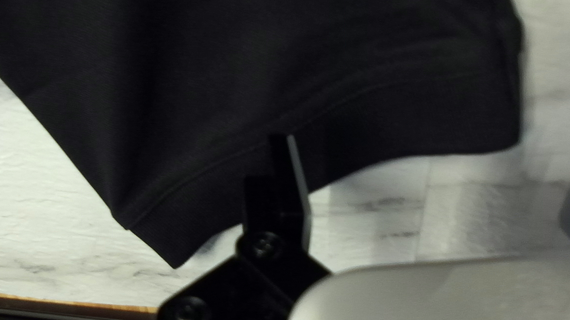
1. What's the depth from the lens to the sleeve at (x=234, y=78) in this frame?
About 173 millimetres.
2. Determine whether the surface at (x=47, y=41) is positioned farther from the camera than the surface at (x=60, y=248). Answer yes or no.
No
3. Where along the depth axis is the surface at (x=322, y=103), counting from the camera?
About 174 millimetres.
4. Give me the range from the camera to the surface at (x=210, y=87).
177 millimetres.
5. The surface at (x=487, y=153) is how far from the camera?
Maybe 174 millimetres.
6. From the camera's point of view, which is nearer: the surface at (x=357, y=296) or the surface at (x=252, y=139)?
The surface at (x=357, y=296) is in front.
